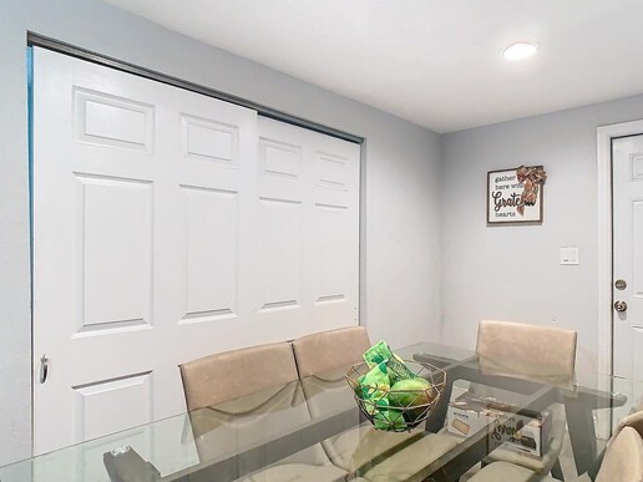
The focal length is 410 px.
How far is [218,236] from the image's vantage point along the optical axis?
6.79ft

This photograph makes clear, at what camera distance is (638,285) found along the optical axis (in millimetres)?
2490

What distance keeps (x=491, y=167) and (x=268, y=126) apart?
182cm

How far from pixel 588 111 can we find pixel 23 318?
330cm

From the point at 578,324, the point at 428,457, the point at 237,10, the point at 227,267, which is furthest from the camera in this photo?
the point at 578,324

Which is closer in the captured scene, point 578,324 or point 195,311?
point 195,311

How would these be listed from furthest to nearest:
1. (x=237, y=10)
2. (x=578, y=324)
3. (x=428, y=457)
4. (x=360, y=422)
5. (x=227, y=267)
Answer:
(x=578, y=324) → (x=227, y=267) → (x=237, y=10) → (x=360, y=422) → (x=428, y=457)

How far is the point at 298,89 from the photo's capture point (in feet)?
7.88

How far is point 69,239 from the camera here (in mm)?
1643

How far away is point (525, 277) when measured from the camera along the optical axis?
9.71ft

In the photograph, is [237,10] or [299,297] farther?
[299,297]

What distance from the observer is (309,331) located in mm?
2446

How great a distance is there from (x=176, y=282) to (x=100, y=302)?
0.32m

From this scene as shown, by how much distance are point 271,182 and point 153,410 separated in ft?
4.13

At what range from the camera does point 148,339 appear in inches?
71.8

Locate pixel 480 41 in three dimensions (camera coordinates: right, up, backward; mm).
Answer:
(743, 925, -1920)

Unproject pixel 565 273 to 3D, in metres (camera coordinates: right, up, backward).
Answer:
(1.71, -0.23, -2.77)

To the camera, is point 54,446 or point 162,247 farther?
point 162,247

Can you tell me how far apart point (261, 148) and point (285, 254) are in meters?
0.60

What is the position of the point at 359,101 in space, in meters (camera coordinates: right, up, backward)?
(0.26, 0.91, -2.74)

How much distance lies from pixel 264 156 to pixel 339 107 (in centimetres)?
65

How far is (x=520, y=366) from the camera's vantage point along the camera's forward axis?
207 centimetres

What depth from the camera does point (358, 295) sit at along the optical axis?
277 cm
